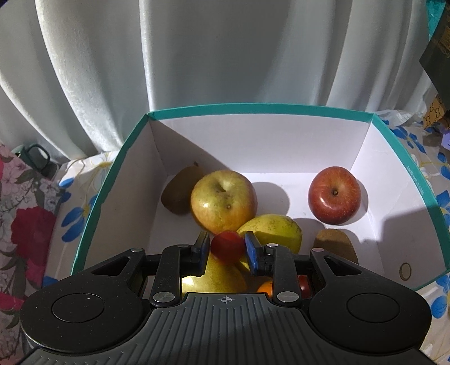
Prompt: Which of these is tinier in real life, the red apple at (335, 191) or the cherry tomato at (227, 245)?
Response: The cherry tomato.

Prompt: In this photo, with respect to the red apple, does the kiwi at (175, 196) appear left or right?
Response: Left.

Prompt: To reach the cherry tomato at (227, 245), does the red apple need to go left or right, judging by the image?
Response: Left.

Prompt: In camera depth, does carrying the red apple to the cherry tomato at (227, 245) take it farther from the lens or closer to the lens?
Response: Closer.

Prompt: Thinking about the cherry tomato at (227, 245), would the kiwi need to go farther away from the camera or closer to the camera to end up in the same spot?
Response: Closer.

